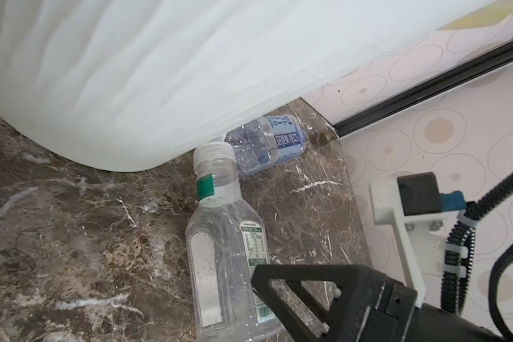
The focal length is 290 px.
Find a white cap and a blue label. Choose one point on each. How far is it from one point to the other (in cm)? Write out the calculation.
White cap: pixel (215, 150), depth: about 25.7 cm
Blue label: pixel (288, 134), depth: about 37.0 cm
Difference in the image plane: about 9.4 cm
Depth difference = 37.0 - 25.7 = 11.3 cm
Straight-line distance = sqrt(difference in the image plane^2 + depth difference^2) = sqrt(9.4^2 + 11.3^2) = 14.7 cm
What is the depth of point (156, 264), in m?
0.237
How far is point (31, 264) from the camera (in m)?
0.171
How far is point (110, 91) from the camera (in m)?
0.143
